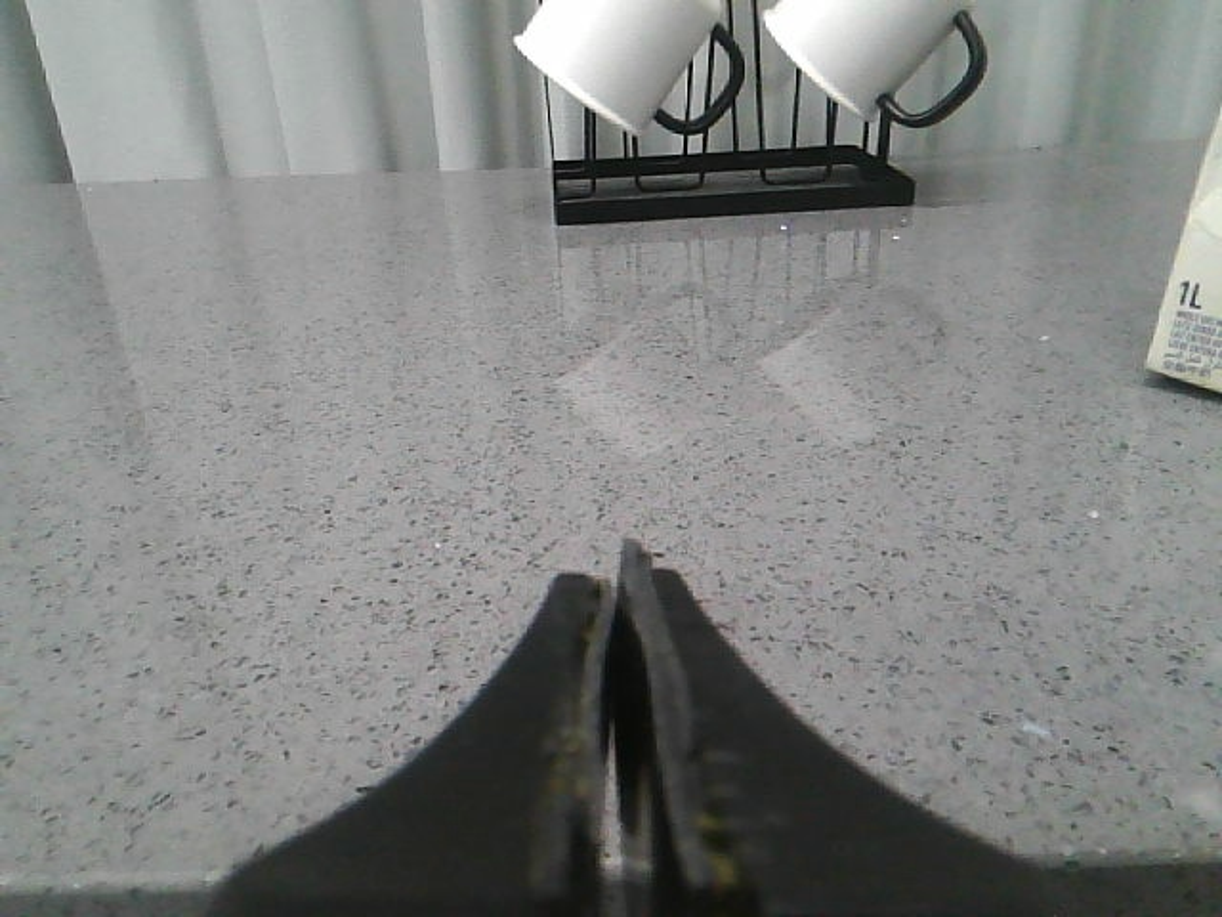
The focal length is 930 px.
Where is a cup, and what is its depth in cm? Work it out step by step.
Location: (860, 48)
Edge pixels: (795, 63), (986, 63)
Span in pixels = 986 − 795 = 191 px
Physical span ≈ 10.4 cm
Distance from the camera = focal length × physical span / span in pixels = 930 × 10.4 / 191 = 50.6 cm
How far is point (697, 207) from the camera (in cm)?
57.9
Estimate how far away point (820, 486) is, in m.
0.29
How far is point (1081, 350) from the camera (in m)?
0.37
